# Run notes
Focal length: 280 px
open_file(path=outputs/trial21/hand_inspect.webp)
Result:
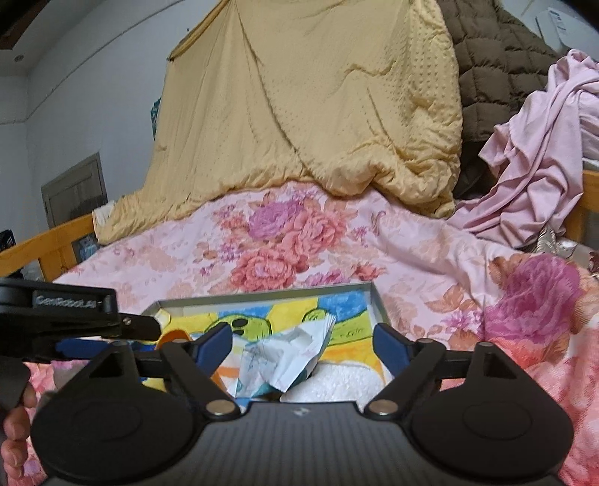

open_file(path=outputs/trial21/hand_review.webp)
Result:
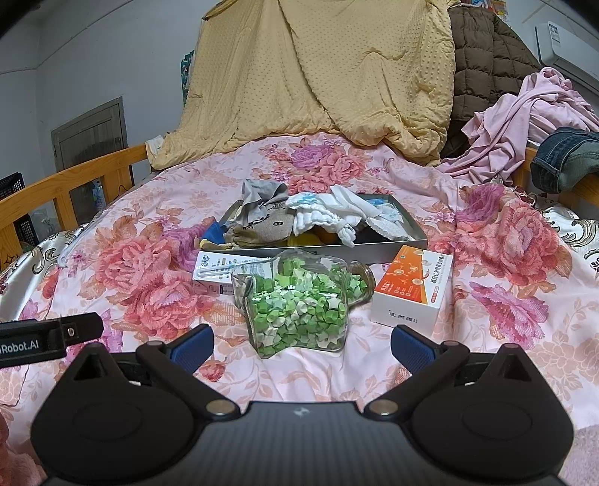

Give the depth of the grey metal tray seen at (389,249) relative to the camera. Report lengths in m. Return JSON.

{"answer_m": 0.388}

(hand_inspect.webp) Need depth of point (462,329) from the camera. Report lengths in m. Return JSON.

{"answer_m": 0.268}

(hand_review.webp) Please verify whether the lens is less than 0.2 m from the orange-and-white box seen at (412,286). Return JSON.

{"answer": false}

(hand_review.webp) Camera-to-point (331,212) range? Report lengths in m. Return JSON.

{"answer_m": 0.386}

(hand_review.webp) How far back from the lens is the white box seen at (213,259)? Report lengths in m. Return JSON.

{"answer_m": 0.370}

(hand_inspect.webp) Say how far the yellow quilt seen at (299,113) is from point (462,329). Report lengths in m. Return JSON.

{"answer_m": 0.756}

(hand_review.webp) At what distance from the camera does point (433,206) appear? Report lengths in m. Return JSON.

{"answer_m": 0.553}

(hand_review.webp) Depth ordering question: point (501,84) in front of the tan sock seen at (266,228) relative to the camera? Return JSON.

{"answer": false}

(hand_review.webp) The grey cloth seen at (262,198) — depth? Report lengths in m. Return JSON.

{"answer_m": 0.460}

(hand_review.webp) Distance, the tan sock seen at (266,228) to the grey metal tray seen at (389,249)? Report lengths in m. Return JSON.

{"answer_m": 0.184}

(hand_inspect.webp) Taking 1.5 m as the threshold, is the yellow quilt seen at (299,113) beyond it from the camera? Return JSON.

{"answer": false}

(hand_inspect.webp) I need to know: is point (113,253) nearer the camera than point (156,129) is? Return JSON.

{"answer": true}

